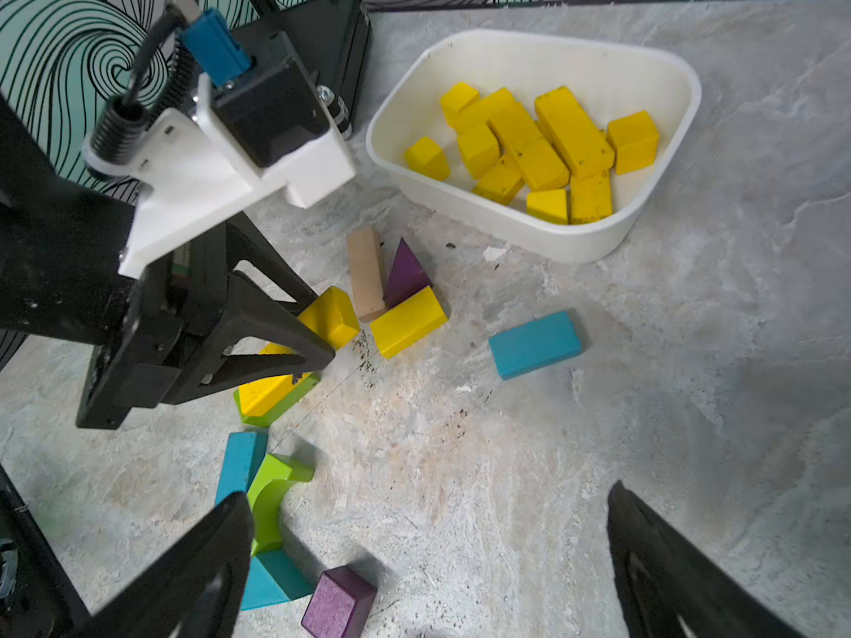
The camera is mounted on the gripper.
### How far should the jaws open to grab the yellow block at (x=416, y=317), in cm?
3.3 cm

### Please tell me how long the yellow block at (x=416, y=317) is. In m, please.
0.060 m

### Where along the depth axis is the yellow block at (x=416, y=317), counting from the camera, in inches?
12.3 in

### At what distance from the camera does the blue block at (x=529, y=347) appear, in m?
0.274 m

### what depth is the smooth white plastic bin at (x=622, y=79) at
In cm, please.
30.8 cm

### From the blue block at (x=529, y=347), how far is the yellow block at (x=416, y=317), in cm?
9.2 cm

